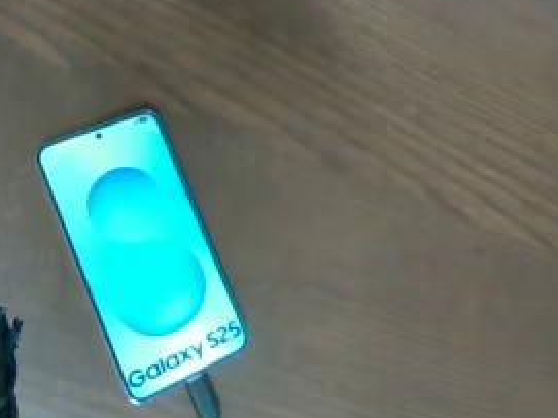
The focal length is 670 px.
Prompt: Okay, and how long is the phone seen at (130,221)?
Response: 144 millimetres

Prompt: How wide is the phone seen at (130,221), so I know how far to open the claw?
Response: 68 millimetres

